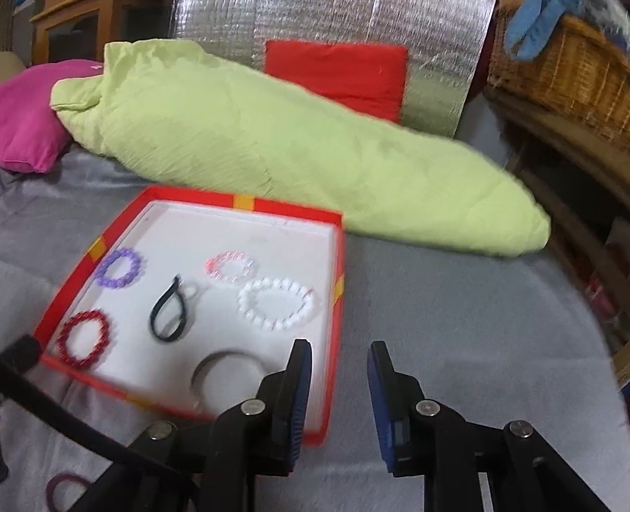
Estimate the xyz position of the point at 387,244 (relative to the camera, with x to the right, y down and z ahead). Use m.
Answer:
(0.094, -0.015, 0.397)

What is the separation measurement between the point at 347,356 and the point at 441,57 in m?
0.881

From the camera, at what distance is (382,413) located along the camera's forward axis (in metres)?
0.080

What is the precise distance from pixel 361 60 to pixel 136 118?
63.7cm

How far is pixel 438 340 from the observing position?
11.24 inches

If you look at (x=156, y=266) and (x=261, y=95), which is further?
(x=261, y=95)

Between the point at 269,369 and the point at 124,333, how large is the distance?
0.137 meters

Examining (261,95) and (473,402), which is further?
(261,95)

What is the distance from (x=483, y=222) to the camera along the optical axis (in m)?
0.367

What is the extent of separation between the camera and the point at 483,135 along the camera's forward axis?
87.3 cm

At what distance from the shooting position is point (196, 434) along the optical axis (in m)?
0.072

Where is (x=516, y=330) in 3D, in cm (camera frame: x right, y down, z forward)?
(23.8, 8.7, 30.4)

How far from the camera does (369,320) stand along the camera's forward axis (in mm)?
293

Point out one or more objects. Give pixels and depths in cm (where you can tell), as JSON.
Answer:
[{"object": "wicker basket", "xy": [578, 74]}, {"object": "light green duvet", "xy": [281, 150], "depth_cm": 36.9}]

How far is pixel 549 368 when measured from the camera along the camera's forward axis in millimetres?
263

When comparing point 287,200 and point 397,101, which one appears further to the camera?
point 397,101

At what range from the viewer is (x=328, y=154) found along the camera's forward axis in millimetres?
371

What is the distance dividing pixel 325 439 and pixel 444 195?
315 millimetres
